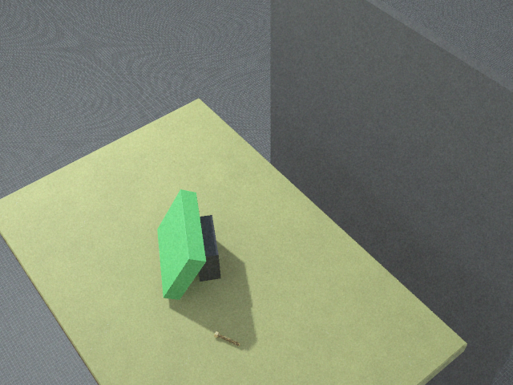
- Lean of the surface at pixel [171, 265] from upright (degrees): 28 deg
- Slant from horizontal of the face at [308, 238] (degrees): 0 deg
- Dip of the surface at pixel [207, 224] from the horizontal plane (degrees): 0 deg
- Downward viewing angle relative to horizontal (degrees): 49 deg
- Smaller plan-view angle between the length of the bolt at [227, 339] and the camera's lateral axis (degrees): 26 deg
